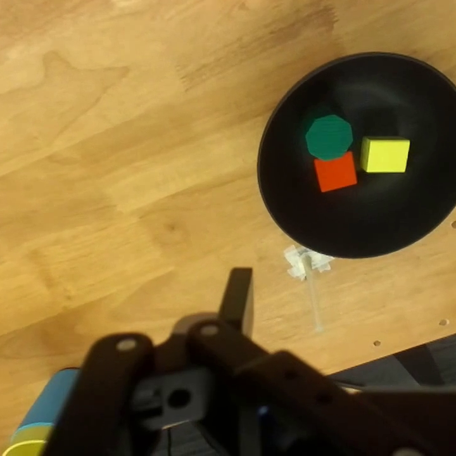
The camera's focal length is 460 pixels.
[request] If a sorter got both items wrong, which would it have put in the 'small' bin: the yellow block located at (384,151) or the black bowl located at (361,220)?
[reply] the black bowl
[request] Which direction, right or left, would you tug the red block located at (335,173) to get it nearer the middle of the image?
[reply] left
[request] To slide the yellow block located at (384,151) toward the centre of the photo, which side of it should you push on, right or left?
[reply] right
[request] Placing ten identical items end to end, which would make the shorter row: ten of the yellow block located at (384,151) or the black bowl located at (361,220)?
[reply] the yellow block
